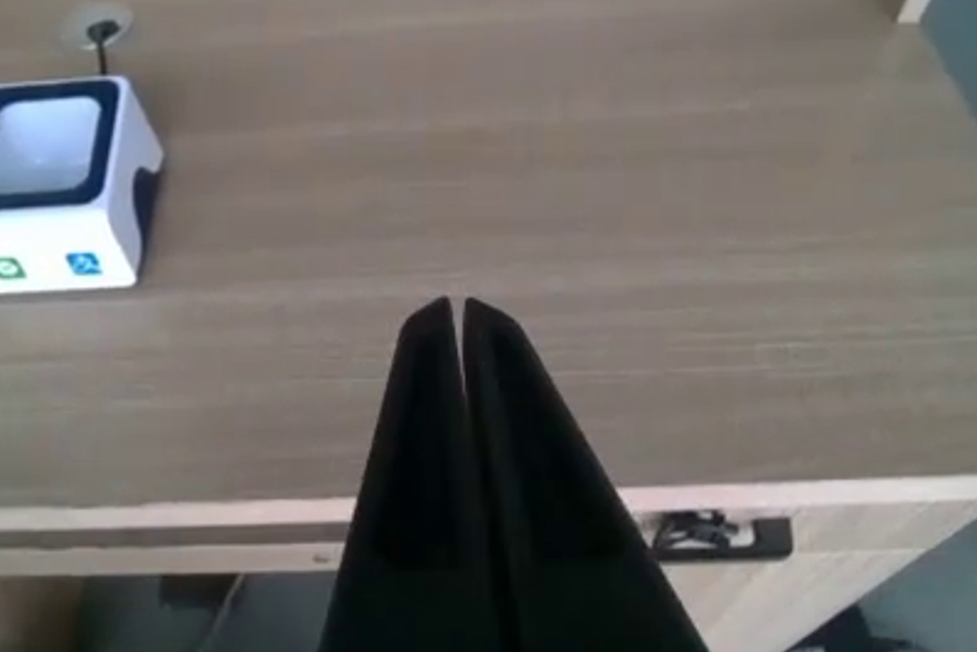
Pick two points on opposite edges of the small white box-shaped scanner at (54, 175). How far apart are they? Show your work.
Real size ≈ 12.5 cm
Opposite edges: (50, 82), (59, 288)
Size in the image = √((59 − 50)² + (288 − 82)²) = 206 px
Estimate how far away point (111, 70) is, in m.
0.562
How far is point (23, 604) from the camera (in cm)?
100.3
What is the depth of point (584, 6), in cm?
56.7
